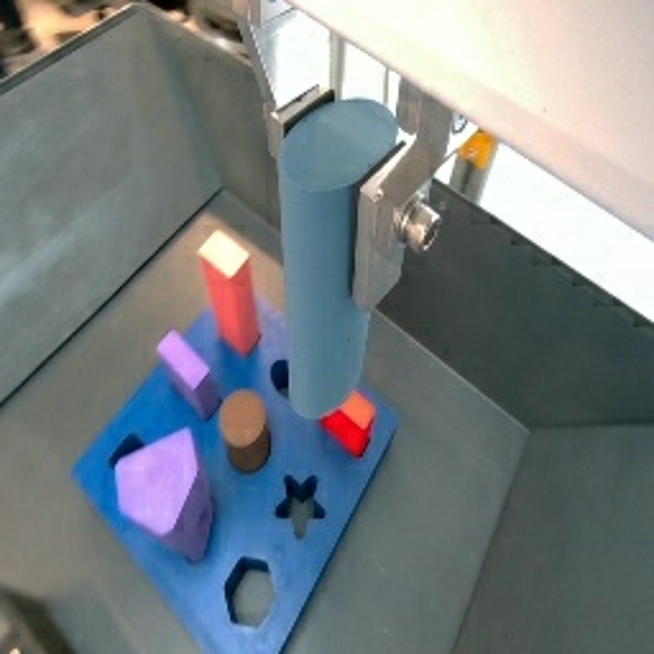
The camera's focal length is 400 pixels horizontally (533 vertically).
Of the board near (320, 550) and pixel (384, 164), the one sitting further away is the board near (320, 550).
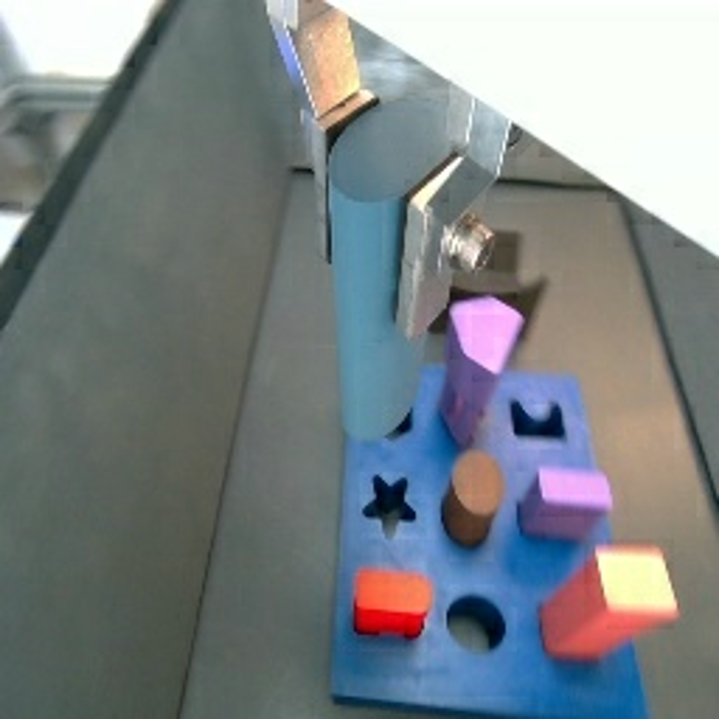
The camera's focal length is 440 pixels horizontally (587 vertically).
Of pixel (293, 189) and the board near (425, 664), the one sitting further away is pixel (293, 189).
